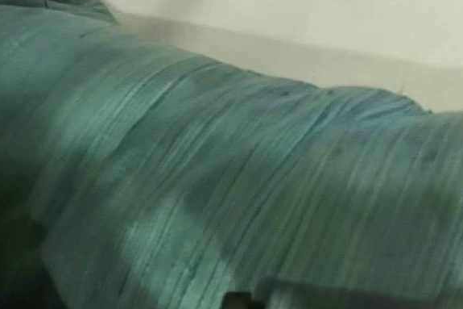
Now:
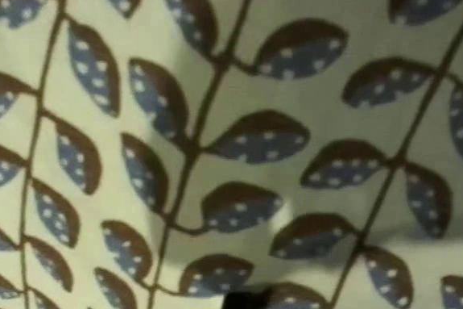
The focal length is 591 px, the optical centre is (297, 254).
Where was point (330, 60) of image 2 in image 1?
out of view
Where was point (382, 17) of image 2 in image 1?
out of view
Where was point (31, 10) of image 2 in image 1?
out of view
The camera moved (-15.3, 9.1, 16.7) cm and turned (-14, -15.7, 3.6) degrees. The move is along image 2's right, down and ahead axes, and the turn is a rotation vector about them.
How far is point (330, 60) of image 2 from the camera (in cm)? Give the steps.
In image 1: out of view, so can't triangulate
Estimated depth ~ 12.9 cm
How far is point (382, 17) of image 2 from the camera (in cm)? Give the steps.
In image 1: out of view, so can't triangulate
Estimated depth ~ 12.3 cm
